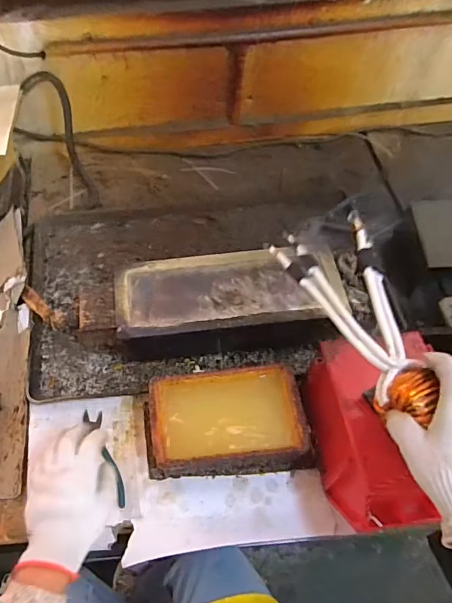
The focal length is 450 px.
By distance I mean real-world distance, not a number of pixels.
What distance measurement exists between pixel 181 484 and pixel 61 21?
0.829m

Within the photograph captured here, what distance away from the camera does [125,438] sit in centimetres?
61.5

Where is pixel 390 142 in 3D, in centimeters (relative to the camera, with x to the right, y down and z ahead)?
(34.3, -31.5, 111.9)

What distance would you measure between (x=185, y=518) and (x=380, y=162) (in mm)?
846

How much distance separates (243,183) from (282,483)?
0.662 meters

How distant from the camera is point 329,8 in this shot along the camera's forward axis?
3.167 feet

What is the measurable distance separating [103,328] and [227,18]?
66.0 cm

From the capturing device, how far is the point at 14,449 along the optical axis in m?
0.604

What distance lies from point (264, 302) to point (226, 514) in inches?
12.11

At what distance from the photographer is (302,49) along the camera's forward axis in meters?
1.009

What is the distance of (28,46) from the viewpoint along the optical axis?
2.882 ft

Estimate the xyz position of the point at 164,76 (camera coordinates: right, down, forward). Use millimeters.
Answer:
(-140, -428, 1007)

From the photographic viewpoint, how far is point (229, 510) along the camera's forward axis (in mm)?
558

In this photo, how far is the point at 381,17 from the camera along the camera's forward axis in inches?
39.30

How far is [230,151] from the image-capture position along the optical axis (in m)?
1.119

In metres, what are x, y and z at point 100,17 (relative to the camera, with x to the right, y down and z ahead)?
(-0.240, -0.481, 0.897)

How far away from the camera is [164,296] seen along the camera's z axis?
26.83 inches
